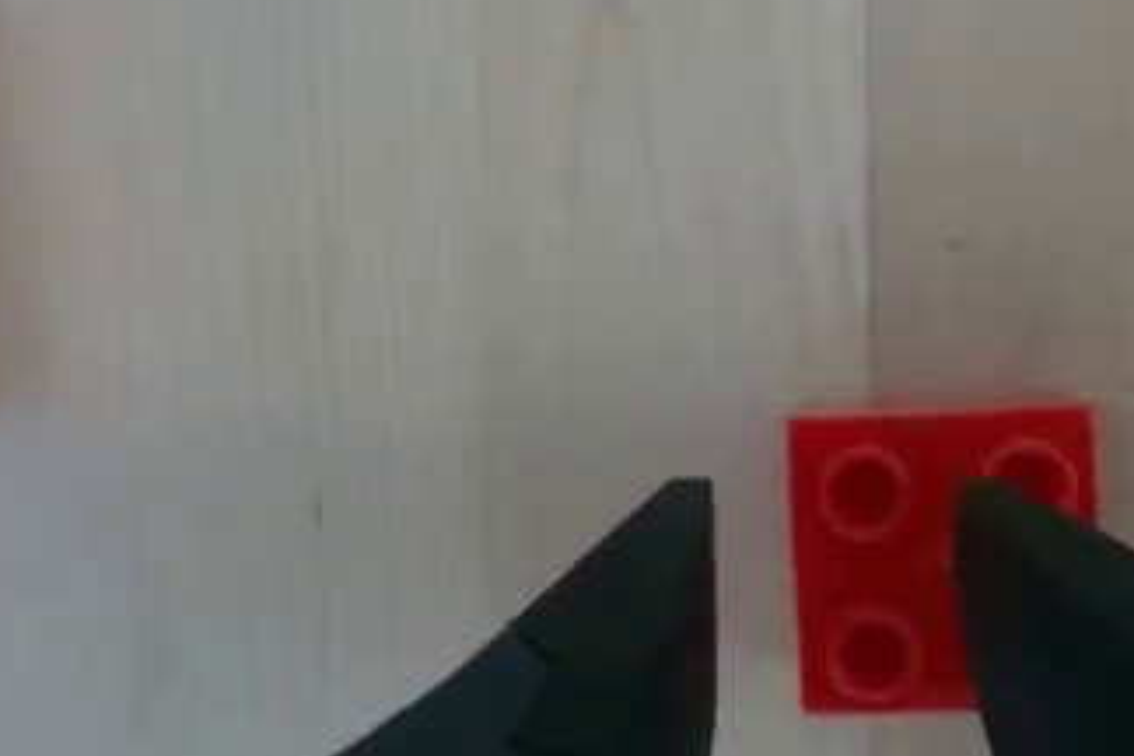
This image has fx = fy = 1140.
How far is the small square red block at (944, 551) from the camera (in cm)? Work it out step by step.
True size ≈ 3.1 cm
Endpoints: (940, 411), (950, 712)
Size in the image = √((950 − 940)² + (712 − 411)²) = 301 px
Distance from the camera = focal length × true size ÷ size in the image = 1140 × 3.1 ÷ 301 = 11.7 cm
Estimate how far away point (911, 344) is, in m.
0.135
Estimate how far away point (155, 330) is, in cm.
14.4
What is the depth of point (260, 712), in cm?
14.4
